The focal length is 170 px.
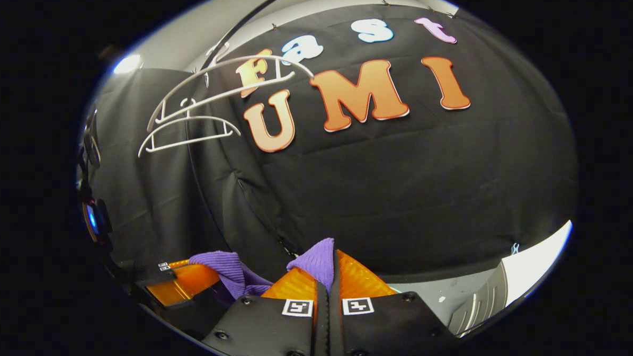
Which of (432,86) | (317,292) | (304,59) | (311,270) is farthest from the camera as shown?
(304,59)

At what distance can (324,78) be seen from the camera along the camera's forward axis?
645 millimetres

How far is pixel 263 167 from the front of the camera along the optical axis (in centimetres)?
94.1

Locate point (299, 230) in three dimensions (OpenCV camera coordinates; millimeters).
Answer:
(-106, 361, 989)

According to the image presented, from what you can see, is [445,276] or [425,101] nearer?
[425,101]

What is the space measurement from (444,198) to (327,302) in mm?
779

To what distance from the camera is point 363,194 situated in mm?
746

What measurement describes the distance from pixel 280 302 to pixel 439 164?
748 mm

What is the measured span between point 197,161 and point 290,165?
578mm

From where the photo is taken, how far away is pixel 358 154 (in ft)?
2.30

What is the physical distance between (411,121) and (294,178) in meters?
0.63

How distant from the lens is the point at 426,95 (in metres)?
0.51

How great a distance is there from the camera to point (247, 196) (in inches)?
39.10

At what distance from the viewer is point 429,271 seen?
0.72 metres

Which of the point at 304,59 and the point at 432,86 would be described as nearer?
the point at 432,86

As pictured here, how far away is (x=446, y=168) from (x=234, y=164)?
3.813ft

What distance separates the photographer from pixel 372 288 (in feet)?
0.24

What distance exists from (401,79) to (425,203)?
0.63 m

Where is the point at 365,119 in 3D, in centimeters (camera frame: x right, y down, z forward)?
(20.1, -27.6, 64.2)

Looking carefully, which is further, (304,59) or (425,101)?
(304,59)

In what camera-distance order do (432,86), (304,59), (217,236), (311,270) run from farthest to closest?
1. (217,236)
2. (304,59)
3. (432,86)
4. (311,270)

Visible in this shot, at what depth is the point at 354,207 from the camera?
78.3 cm

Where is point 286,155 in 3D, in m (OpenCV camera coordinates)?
(-0.151, -0.129, 0.841)
